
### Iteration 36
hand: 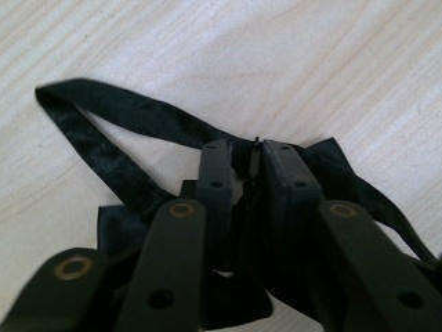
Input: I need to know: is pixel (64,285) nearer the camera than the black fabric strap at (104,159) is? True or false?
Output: True

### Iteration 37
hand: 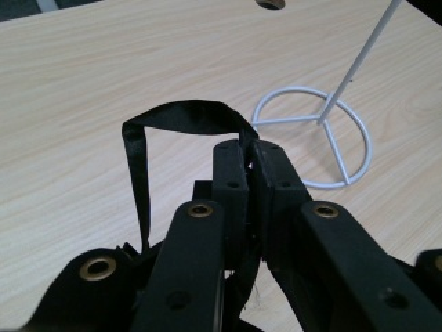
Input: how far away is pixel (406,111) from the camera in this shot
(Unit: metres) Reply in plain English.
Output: About 0.377 m from the camera.
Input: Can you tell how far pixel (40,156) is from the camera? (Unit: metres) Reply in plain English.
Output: 0.276 m from the camera.
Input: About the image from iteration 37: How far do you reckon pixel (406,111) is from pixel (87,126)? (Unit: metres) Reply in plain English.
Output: Estimated: 0.379 m.
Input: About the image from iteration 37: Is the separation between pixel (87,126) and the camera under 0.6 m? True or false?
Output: True
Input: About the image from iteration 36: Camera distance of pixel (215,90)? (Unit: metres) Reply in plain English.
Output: About 0.117 m.
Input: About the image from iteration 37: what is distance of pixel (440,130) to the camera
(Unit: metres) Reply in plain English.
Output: Around 0.369 m.
